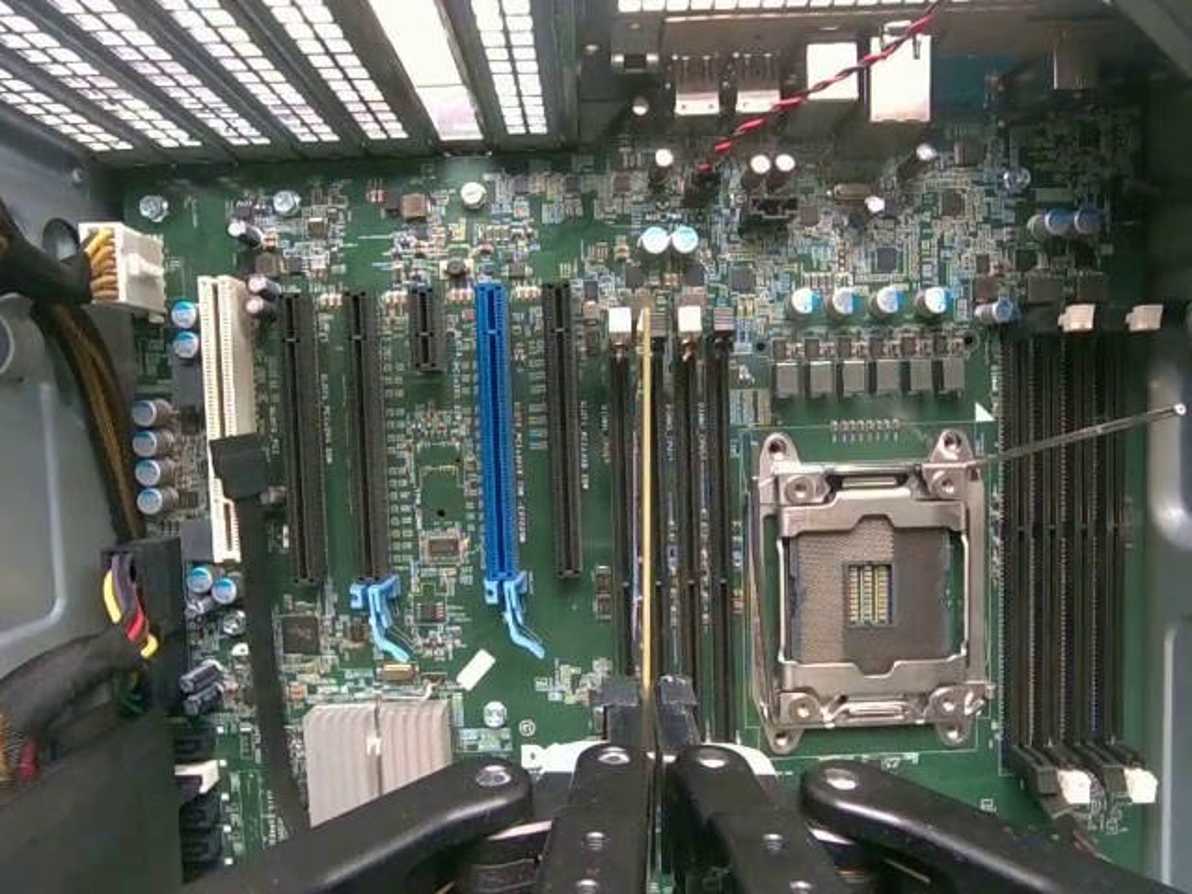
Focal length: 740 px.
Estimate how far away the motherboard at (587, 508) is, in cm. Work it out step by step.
True size ~ 32.1 cm
Edge pixels: (153, 527), (1140, 485)
Apparent size = sqrt((1140 - 153)**2 + (527 - 485)**2) = 988 px
Distance from the camera = focal length * true size / apparent size = 740 * 32.1 / 988 = 24.0 cm
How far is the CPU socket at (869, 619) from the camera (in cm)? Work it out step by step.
True size ~ 8.4 cm
Edge pixels: (864, 465), (873, 725)
Apparent size = sqrt((873 - 864)**2 + (725 - 465)**2) = 260 px
Distance from the camera = focal length * true size / apparent size = 740 * 8.4 / 260 = 23.9 cm
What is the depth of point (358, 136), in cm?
21.5
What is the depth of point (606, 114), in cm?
22.8
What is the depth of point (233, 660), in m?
0.238
